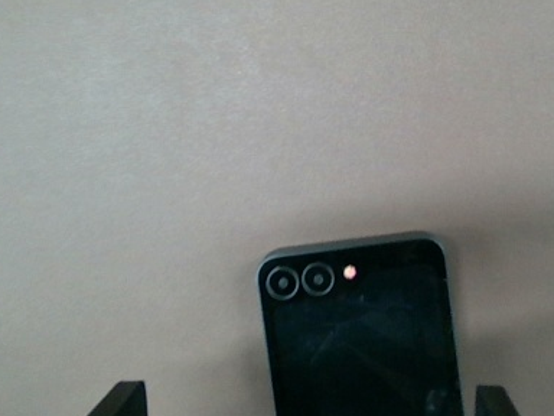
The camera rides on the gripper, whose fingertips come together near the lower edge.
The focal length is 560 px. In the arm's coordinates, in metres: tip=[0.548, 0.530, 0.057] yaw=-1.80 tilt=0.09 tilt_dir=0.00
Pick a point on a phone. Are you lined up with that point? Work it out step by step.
Phone: pixel (357, 309)
Going straight down, the gripper lands at: (326, 347)
Error right in the image: about 0.012 m
Error up in the image: about 0.015 m
Image right, in the arm's axes = (cos(yaw), sin(yaw)) = (cos(-1.80), sin(-1.80)) = (-0.227, -0.974)
Image up, in the arm's axes = (-sin(yaw), cos(yaw)) = (0.974, -0.227)
Move = error right * image right + error up * image up = 0.012 * (-0.227, -0.974) + 0.015 * (0.974, -0.227) = (0.012, -0.015) m
Goal = tip + move = (0.548, 0.530) + (0.012, -0.015) = (0.560, 0.515) m
Distance to move = sqrt(0.012^2 + (-0.015)^2) = 0.019 m
Lined up (within 0.02 m)? 0.019 < 0.02, so yes
